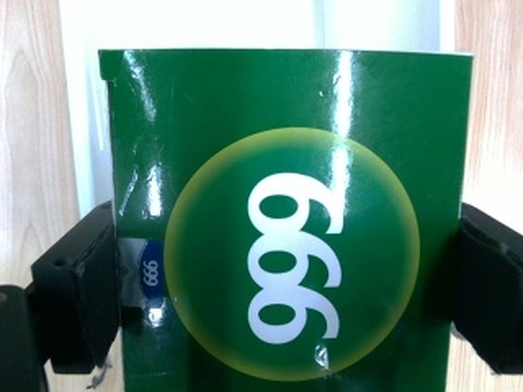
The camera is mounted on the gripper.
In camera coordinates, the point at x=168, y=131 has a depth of 73 millimetres.
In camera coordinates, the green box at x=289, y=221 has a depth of 77 millimetres.
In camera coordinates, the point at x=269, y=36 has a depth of 284 millimetres.
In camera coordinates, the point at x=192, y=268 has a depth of 78 millimetres.
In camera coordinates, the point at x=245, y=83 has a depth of 72 millimetres.
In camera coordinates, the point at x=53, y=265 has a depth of 62 millimetres.
